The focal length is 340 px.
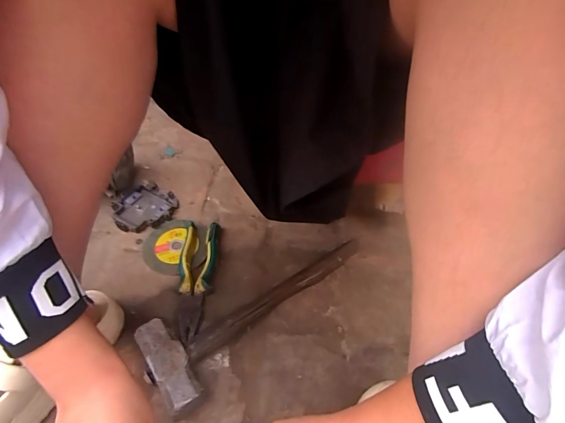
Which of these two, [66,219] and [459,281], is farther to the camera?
[66,219]

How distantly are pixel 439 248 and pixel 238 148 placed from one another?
0.225 metres

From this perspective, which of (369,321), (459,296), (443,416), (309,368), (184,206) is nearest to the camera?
(443,416)

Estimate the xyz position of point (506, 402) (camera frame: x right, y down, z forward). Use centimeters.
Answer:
(11.5, 9.8, 17.5)

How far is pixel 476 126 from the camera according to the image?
6.97 inches

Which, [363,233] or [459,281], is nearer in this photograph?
[459,281]

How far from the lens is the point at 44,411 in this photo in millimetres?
356

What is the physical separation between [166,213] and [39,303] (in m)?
0.339

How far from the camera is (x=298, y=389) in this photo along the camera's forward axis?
397 mm

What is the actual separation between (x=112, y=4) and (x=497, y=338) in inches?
11.88

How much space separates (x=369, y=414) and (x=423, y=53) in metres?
0.232

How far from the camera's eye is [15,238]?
0.231 meters

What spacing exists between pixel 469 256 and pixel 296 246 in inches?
14.02

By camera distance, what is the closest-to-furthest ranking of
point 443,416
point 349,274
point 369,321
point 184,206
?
1. point 443,416
2. point 369,321
3. point 349,274
4. point 184,206

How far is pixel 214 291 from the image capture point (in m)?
0.481

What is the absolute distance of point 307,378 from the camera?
15.90 inches

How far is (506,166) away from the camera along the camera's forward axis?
0.176 metres

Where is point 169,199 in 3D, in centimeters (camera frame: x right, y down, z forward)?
(-19.9, -2.1, 60.3)

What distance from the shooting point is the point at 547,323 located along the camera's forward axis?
0.525 feet

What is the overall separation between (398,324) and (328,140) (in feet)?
0.952

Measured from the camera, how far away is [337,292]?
485mm

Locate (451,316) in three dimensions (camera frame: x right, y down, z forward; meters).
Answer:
(0.112, 0.069, 0.226)
